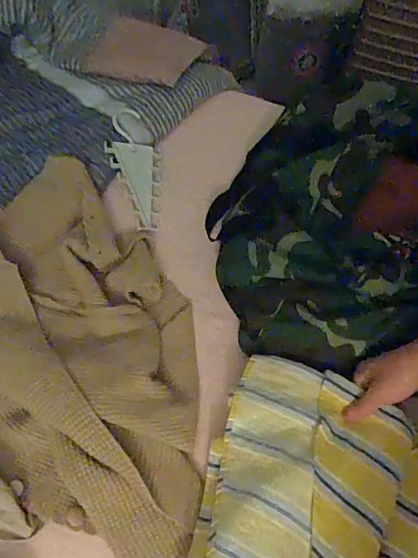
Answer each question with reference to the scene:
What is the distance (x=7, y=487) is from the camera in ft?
1.62

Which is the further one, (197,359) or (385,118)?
(385,118)

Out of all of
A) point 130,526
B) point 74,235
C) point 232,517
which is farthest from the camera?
point 74,235

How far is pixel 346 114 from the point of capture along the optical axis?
70.3cm

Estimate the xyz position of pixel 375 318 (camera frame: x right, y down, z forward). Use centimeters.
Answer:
(20.4, 4.8, 53.3)

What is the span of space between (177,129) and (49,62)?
270 millimetres

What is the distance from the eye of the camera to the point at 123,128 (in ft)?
2.46

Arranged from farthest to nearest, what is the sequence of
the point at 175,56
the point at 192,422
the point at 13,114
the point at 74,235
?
the point at 175,56 → the point at 13,114 → the point at 74,235 → the point at 192,422

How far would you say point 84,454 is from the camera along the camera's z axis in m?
0.50

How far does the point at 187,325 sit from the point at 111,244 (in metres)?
0.17

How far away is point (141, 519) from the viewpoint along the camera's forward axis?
0.49 metres

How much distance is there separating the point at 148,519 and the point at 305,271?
0.34 m

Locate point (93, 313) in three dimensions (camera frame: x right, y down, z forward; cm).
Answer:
(-15.8, 4.7, 59.6)

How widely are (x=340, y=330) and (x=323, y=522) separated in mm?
209

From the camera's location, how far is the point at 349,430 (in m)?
0.51

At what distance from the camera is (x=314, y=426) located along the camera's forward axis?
0.51m

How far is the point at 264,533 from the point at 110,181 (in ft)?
1.77

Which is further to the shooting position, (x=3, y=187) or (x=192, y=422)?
(x=3, y=187)

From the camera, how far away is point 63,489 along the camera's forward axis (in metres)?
0.49

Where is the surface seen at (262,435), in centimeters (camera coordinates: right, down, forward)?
(6.1, 18.1, 50.7)

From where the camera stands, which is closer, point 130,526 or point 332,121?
point 130,526

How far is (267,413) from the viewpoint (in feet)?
1.69

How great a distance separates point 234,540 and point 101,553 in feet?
0.52
